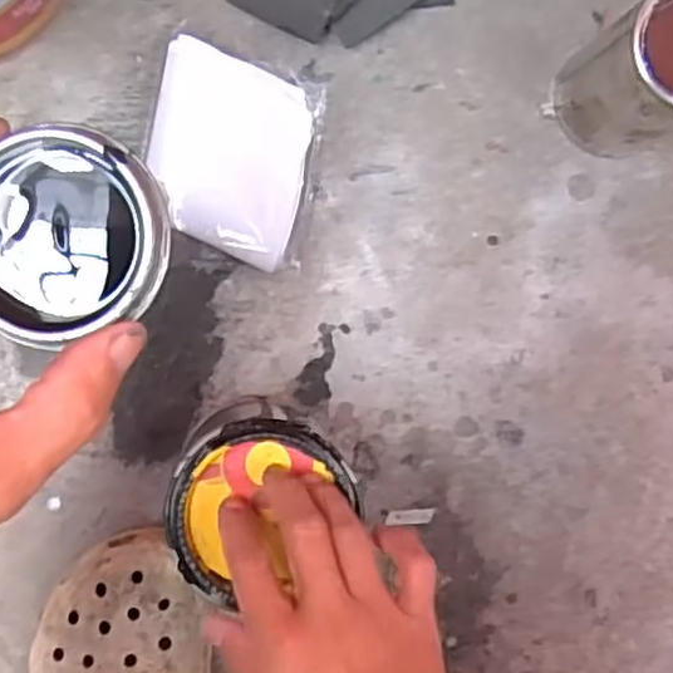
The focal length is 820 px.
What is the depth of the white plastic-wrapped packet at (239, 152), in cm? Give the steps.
Edges: (254, 64), (199, 240)
Actual span ≈ 11.4 cm
Span in pixels = √((254 − 199)² + (240 − 64)²) = 184 px
Depth = focal length × actual span / span in pixels = 820 × 11.4 / 184 = 50.8 cm
